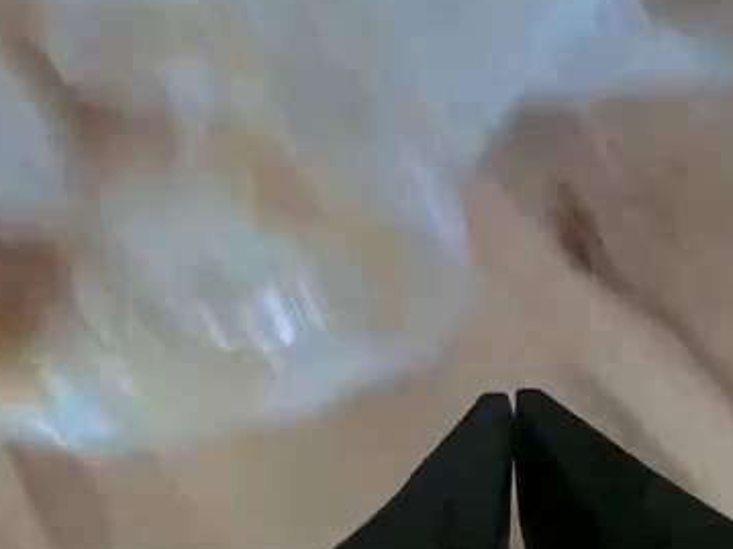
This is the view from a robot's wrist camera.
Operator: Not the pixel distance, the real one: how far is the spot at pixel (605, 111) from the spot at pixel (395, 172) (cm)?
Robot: Around 7 centimeters.
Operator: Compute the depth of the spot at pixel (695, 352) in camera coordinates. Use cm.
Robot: Around 19 centimeters.
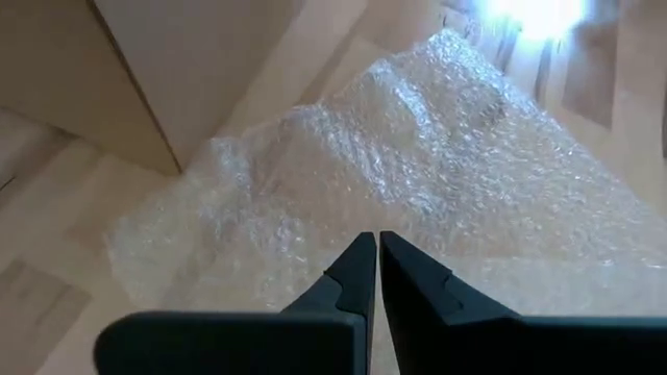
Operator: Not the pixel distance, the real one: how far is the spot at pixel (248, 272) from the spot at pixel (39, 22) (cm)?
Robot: Around 13 centimeters.
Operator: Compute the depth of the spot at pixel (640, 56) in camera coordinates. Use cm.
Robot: Around 32 centimeters.
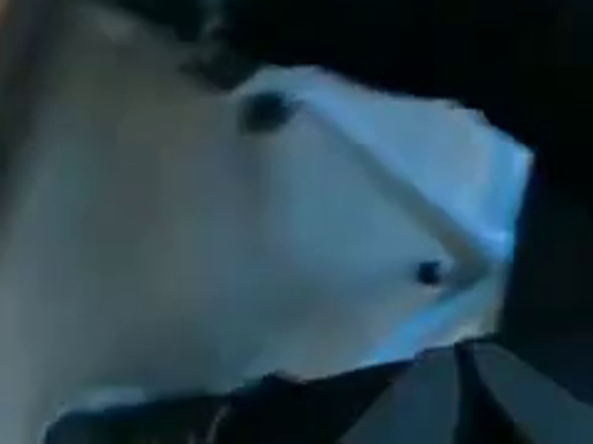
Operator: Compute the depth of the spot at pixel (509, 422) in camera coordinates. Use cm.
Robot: Around 8 centimeters.
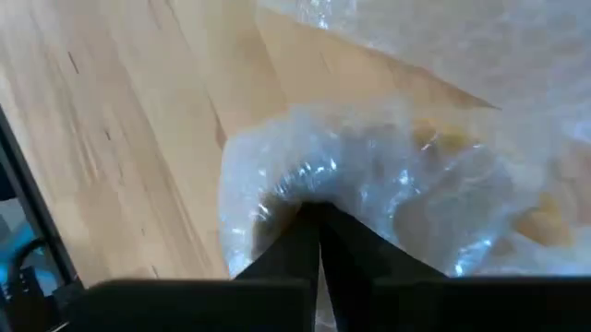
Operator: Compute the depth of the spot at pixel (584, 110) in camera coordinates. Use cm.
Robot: Around 15 centimeters.
